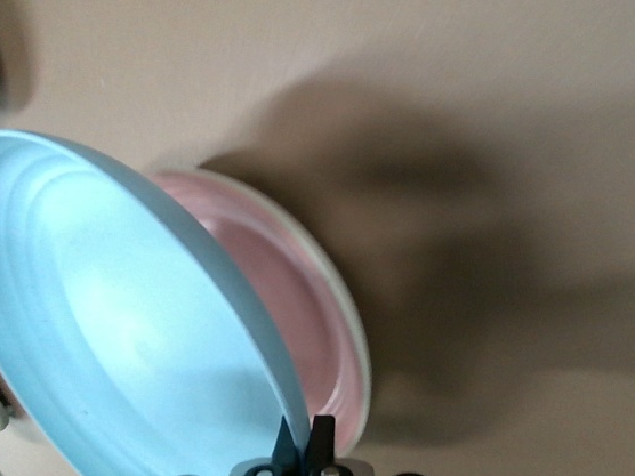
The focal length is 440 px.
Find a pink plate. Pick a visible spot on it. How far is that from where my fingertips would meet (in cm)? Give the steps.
Where the fingertips would meet: pixel (309, 436), depth ≈ 16.4 cm
Pink plate: pixel (298, 284), depth ≈ 22.4 cm
Ahead = object depth - fingertip depth = 22.4 - 16.4 = 6.0 cm
Right of the fingertips ≈ -0.9 cm
Down from the fingertips ≈ -5.5 cm
Total distance = sqrt(ahead^2 + right^2 + down^2) = sqrt(6.0^2 + (-0.9)^2 + (-5.5)^2) = 8.2 cm
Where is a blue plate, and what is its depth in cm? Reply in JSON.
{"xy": [126, 331], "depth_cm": 20.8}
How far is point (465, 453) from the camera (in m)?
0.238
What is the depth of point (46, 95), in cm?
30.2
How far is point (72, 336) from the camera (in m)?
0.221
